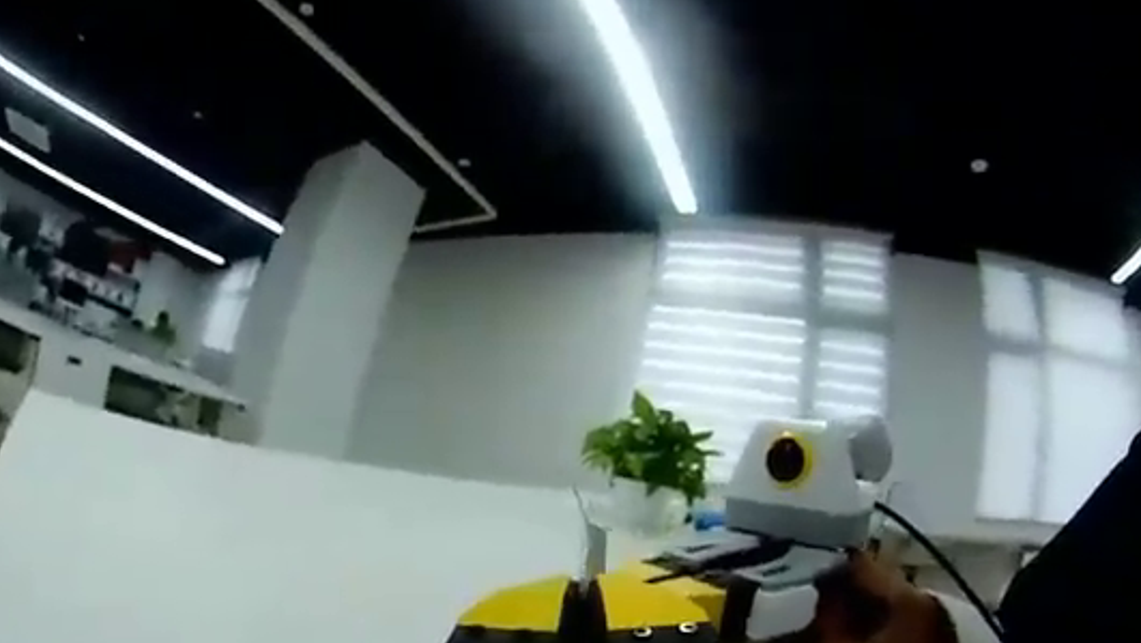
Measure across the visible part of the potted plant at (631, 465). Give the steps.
Real size ≈ 35.8 cm
Edges: (584, 438), (692, 500)
Apparent size = √((692 - 584)² + (500 - 438)²) = 125 px
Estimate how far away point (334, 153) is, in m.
2.546
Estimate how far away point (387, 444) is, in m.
3.257
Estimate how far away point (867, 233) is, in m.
2.427
